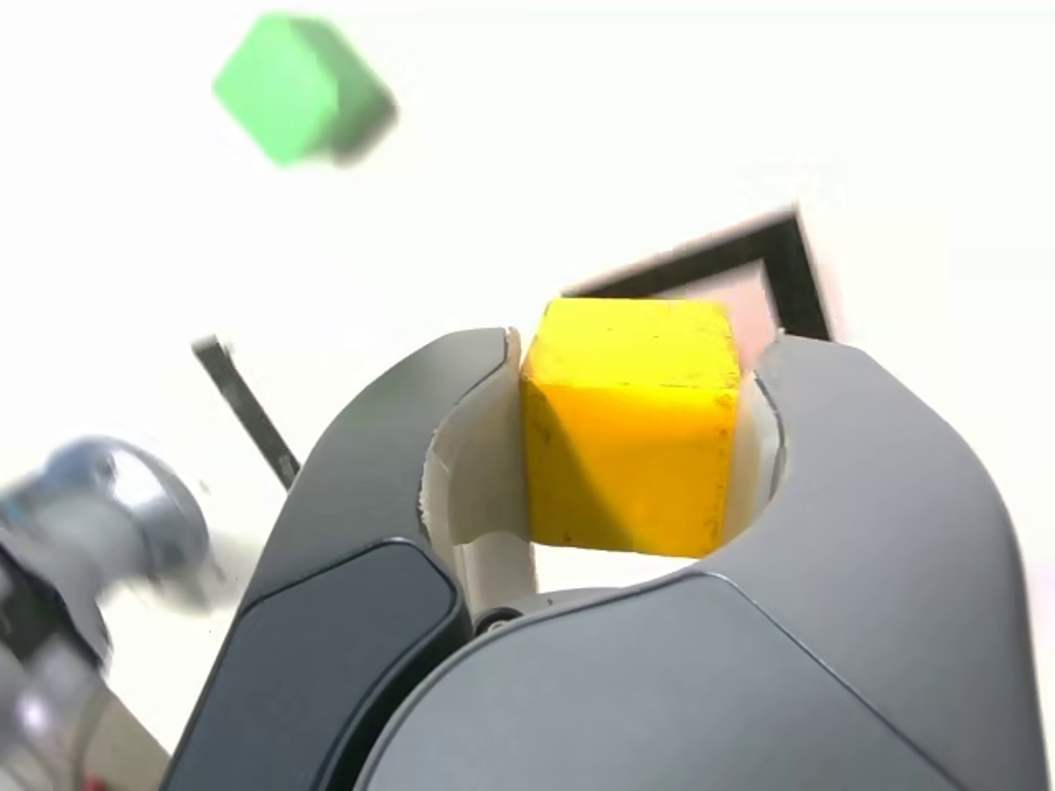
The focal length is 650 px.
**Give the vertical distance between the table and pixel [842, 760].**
about 8.6 inches

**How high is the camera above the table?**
about 10.0 inches

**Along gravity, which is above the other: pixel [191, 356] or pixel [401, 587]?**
pixel [401, 587]

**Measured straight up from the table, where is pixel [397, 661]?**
about 8.4 inches

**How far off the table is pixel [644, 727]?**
about 8.6 inches

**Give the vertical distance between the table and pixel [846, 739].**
about 8.6 inches

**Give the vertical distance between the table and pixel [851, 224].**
about 0.0 inches

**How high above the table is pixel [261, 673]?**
about 8.6 inches

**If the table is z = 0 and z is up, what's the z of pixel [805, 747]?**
about 8.6 inches

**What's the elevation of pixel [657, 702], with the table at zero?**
about 8.5 inches

